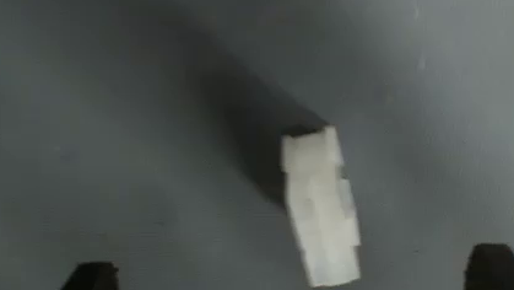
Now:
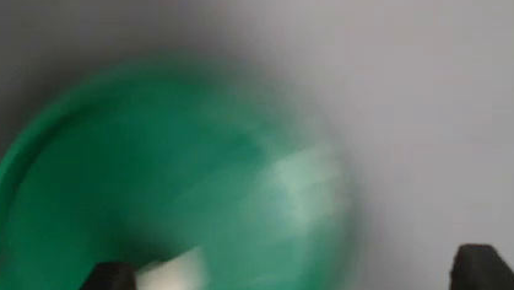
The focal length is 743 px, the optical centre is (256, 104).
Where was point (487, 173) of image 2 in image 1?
out of view
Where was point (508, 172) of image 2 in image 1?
out of view
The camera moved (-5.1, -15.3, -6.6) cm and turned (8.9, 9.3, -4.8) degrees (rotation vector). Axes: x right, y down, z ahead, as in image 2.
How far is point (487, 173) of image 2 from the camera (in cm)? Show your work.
Match in image 1: out of view, so can't triangulate
Depth by eye ≈ 18.3 cm
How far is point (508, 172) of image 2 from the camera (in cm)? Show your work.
Match in image 1: out of view, so can't triangulate
Depth by eye ≈ 18.3 cm
